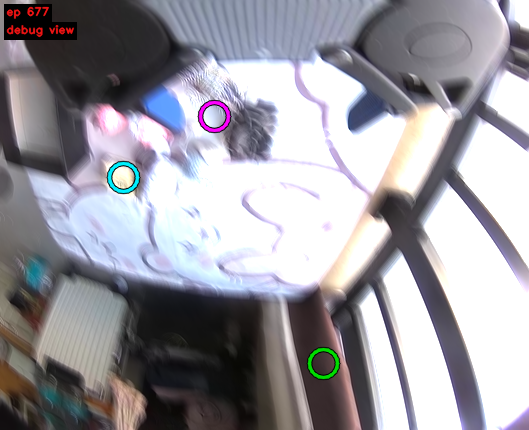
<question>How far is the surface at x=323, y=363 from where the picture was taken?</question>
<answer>Approximately 411 mm</answer>
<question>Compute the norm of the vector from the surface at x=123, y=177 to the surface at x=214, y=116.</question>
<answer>Approximately 177 mm</answer>
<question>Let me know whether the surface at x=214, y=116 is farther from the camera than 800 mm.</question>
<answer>No</answer>
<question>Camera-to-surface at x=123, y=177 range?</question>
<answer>Approximately 347 mm</answer>
